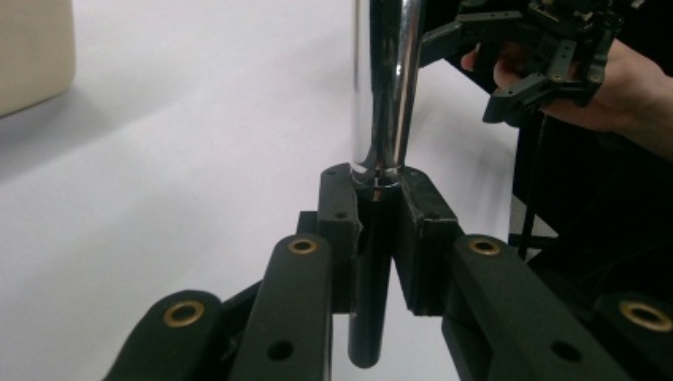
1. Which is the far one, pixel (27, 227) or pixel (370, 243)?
pixel (27, 227)
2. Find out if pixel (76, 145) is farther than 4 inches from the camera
yes
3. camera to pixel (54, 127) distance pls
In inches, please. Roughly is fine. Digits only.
7
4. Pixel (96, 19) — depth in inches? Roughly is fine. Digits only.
9
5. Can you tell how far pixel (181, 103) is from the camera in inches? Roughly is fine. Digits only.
9
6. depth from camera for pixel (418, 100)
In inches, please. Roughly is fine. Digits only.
15
